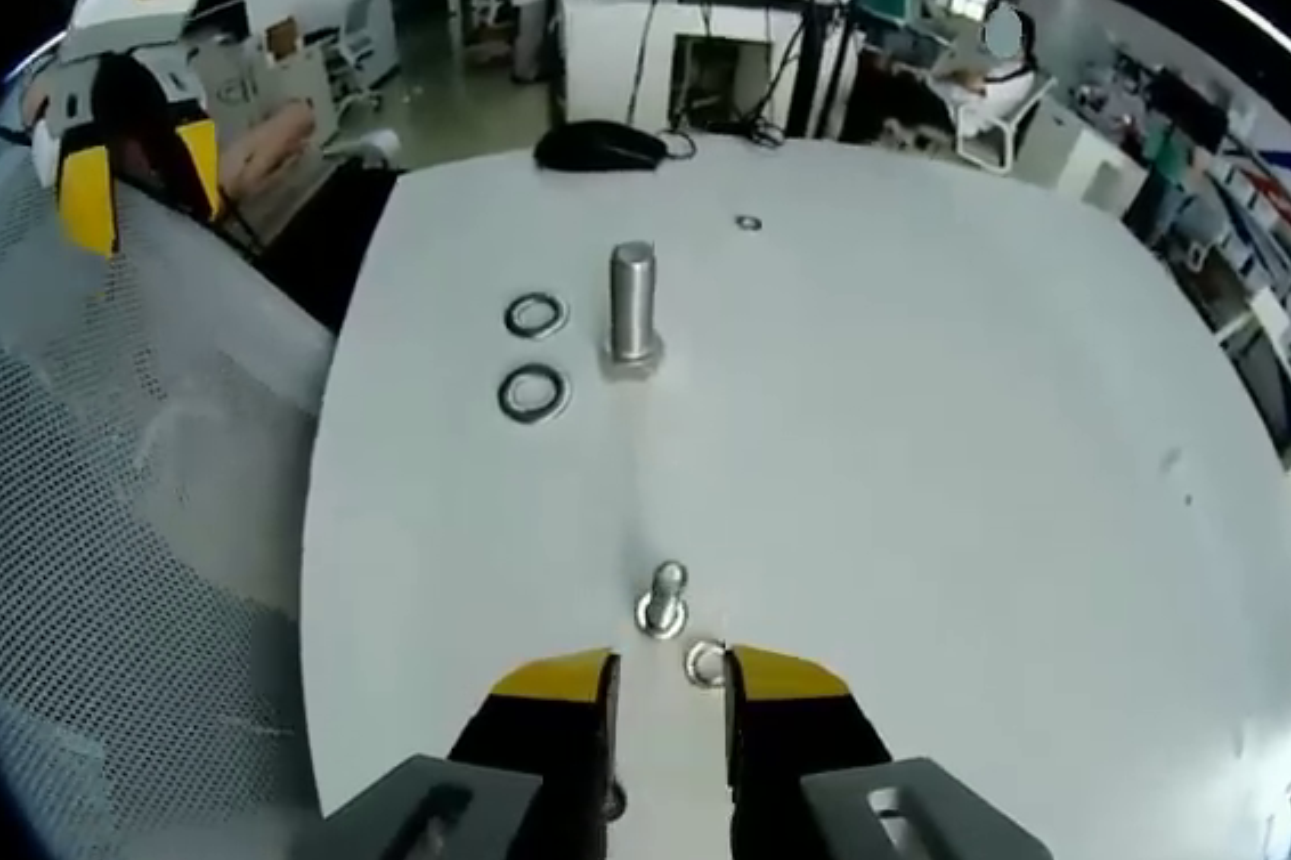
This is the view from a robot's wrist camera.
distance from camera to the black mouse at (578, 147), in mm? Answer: About 341 mm.
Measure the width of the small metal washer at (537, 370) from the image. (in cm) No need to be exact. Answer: About 4 cm.
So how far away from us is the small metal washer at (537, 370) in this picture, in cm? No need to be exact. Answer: About 24 cm.
